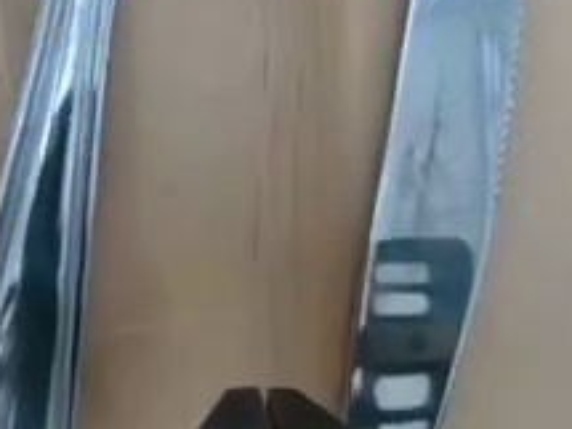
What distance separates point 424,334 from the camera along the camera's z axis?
13.1cm

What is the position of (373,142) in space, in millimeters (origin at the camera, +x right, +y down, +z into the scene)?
(13, -11, 133)

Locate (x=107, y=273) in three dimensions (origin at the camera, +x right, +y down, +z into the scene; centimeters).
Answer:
(-2.7, 0.9, 12.7)

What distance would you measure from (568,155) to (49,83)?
0.079 m

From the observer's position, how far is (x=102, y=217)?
12.7cm

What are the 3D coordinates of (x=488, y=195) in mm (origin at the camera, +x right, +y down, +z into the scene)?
(30, -2, 133)

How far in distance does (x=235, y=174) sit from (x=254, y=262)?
0.013 meters

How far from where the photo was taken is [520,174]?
137 mm

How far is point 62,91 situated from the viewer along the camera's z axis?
12.3 cm

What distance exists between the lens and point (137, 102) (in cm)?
12.7

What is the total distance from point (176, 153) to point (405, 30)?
38mm

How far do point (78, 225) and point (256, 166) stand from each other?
1.09 inches

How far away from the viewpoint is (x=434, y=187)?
132 mm

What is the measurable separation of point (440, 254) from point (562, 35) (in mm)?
38

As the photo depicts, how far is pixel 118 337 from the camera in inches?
5.03

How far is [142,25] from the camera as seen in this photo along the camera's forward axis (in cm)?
12.6

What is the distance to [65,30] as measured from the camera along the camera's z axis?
0.402ft
